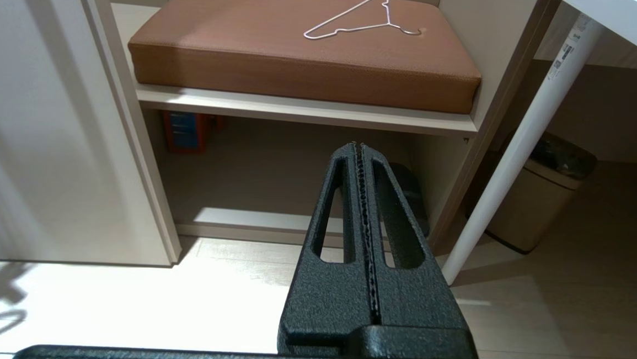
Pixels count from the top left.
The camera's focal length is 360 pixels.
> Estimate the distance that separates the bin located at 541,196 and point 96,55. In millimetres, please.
Roughly 956mm
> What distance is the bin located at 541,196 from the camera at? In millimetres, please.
Roughly 851mm
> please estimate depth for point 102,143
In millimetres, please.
Roughly 631mm
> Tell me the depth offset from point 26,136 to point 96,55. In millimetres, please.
Roughly -95mm
